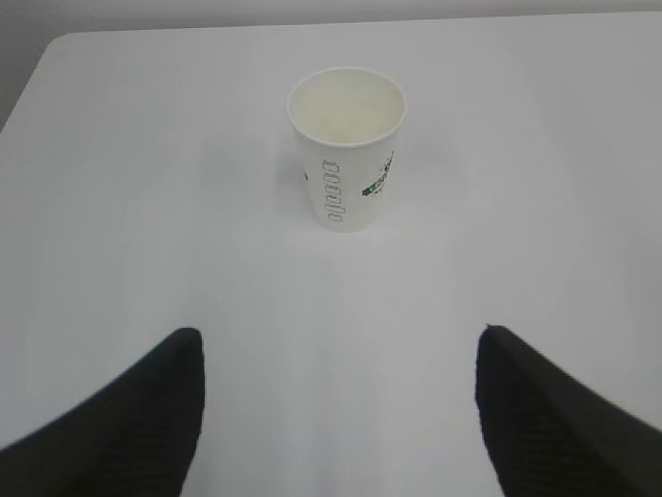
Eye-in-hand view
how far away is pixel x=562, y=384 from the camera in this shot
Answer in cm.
8.7 centimetres
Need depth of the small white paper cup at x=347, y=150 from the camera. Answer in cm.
35.3 centimetres
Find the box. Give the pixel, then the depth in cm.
I don't see any box in this image.
